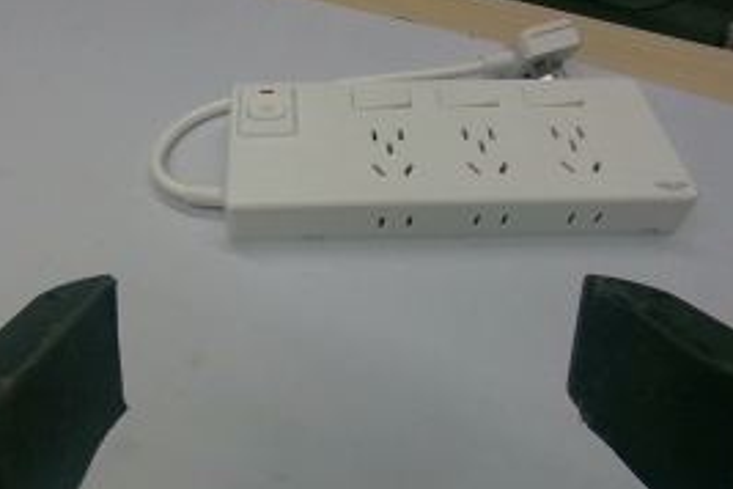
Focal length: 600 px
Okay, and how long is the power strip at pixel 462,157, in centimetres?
20.9 cm

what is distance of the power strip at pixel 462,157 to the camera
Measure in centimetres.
27.6 cm

